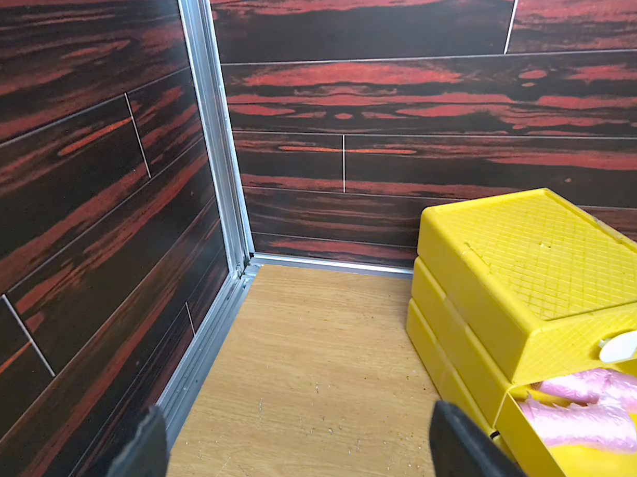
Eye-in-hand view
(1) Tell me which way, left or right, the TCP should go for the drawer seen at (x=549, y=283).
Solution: right
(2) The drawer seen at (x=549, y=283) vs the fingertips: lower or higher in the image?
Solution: higher
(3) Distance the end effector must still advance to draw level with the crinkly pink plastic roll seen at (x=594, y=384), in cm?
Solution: 18.9 cm
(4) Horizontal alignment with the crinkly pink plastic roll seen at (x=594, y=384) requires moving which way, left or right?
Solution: right
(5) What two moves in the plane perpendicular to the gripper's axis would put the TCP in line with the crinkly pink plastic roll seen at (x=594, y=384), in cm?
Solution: 31.2 cm right and 21.5 cm down
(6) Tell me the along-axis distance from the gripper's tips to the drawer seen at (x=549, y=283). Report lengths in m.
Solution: 0.213 m
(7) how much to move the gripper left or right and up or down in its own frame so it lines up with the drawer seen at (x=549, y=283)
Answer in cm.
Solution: 24.6 cm right and 11.1 cm down
